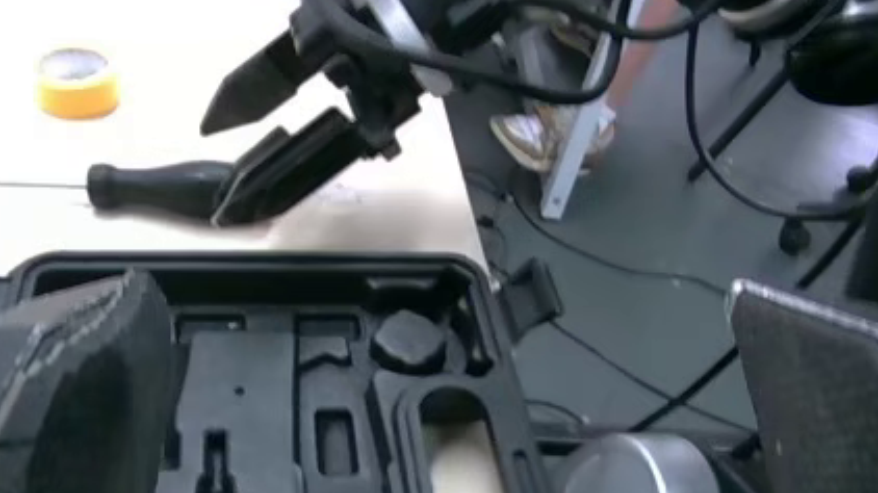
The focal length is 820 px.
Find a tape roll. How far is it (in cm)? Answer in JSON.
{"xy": [78, 80], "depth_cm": 44.7}
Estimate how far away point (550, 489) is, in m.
0.289
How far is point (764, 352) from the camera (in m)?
0.092
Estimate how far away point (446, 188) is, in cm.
44.6
